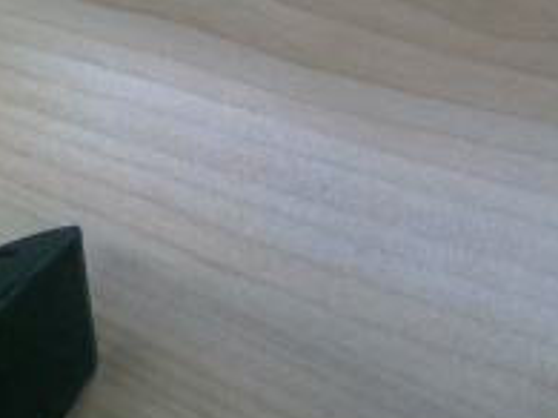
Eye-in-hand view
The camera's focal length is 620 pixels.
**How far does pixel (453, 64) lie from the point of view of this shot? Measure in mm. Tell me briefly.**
148 mm from the camera.

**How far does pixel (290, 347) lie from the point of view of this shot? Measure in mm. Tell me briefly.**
118 mm from the camera.

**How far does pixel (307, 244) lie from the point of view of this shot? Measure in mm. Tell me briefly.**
129 mm from the camera.

